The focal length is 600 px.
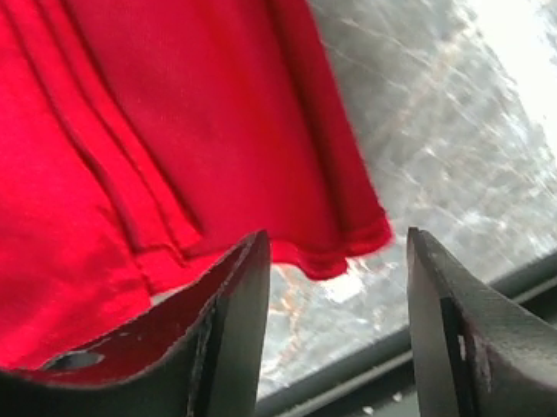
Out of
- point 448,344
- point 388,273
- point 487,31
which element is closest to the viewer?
point 448,344

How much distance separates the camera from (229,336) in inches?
3.71

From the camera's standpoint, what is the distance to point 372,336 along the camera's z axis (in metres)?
0.201

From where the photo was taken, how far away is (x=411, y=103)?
169mm

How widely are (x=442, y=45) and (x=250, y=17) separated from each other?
53mm

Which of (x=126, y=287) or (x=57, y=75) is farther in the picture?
(x=126, y=287)

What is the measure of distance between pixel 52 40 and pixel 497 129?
0.127 metres

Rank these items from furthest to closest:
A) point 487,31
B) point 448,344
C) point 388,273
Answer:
point 388,273 → point 487,31 → point 448,344

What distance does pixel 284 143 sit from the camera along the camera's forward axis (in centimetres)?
16.9

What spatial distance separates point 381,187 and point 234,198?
0.145 ft

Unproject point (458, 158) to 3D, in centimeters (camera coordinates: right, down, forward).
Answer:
(5.3, -1.5, 17.4)

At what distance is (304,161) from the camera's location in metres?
0.171

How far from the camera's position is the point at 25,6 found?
0.542 ft

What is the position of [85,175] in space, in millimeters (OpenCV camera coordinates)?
(-56, -10, 182)

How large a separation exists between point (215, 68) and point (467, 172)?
0.079 metres

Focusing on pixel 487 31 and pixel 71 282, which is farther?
pixel 71 282

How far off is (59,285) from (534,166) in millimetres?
150

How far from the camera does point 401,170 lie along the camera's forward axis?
0.177 m

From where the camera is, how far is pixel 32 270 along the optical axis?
19.4cm

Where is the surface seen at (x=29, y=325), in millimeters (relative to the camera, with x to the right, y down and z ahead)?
(-77, 36, 199)

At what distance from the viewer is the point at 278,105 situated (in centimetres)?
16.5

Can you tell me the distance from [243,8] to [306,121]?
0.035 meters

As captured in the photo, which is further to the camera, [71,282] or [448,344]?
[71,282]
